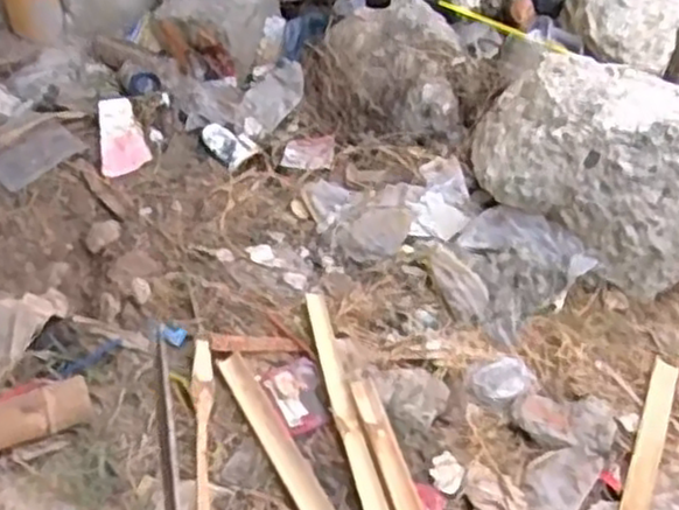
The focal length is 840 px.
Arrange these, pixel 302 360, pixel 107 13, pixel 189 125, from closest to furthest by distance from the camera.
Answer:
pixel 302 360
pixel 189 125
pixel 107 13

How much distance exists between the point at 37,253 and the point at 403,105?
1.763 ft

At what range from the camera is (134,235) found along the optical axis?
112.4 centimetres

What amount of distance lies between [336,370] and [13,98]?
0.714 meters

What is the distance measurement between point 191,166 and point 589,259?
0.567 m

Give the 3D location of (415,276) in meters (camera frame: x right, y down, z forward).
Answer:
(0.099, 0.027, 1.090)

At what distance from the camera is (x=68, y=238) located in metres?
1.142

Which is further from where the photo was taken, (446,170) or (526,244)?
(446,170)

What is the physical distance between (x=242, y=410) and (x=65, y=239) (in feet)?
1.247

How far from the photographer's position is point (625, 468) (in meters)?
0.889

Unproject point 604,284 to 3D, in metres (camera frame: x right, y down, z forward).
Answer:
(0.336, 0.037, 1.063)

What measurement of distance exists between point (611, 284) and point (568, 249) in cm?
7.8

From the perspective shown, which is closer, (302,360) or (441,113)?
(302,360)

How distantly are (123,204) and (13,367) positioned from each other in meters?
0.293

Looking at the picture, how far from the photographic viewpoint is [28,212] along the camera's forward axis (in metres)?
1.157

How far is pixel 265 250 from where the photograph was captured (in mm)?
1103

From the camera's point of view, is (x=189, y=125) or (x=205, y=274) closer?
(x=205, y=274)

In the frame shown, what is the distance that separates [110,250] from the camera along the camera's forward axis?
1105 millimetres

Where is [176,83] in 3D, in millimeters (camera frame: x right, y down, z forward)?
(-255, -269, 1322)

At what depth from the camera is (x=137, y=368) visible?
3.133 feet

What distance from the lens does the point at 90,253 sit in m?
1.109

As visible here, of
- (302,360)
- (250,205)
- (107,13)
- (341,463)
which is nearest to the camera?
(341,463)

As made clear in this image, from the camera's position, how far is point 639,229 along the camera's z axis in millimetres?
994
